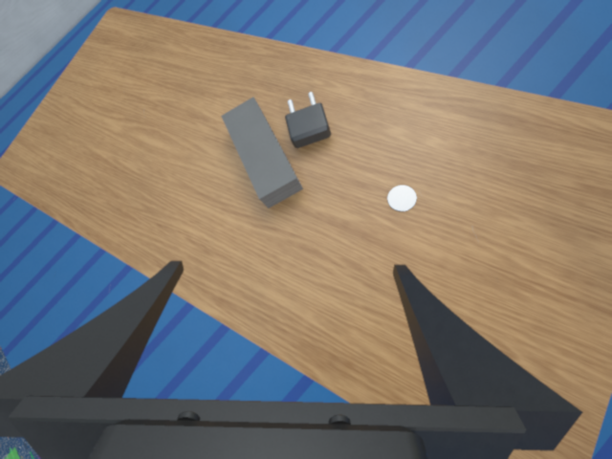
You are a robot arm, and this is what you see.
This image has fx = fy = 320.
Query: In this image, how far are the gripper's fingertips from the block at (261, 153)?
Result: 0.143 m
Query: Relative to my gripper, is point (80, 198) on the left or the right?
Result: left
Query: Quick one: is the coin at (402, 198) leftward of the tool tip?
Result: no
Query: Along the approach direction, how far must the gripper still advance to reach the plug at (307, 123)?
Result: 0.155 m
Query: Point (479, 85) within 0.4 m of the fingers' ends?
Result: yes
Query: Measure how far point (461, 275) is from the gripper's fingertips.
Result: 0.133 m
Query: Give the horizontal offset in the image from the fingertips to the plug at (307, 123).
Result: 0.006 m to the right
